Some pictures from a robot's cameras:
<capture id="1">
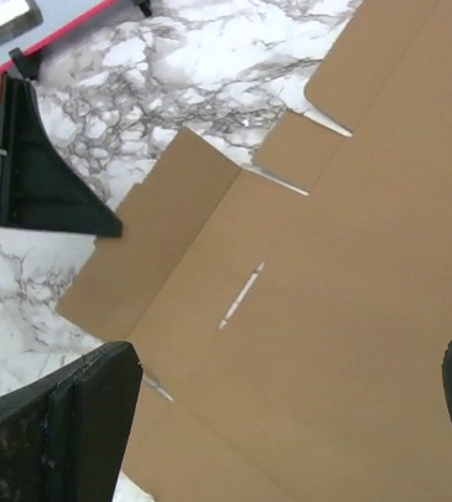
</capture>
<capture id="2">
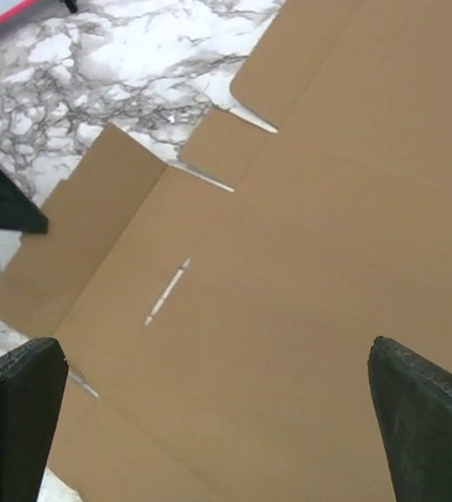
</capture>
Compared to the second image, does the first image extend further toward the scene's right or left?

Left

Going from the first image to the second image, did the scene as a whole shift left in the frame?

Yes

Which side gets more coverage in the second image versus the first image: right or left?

Right

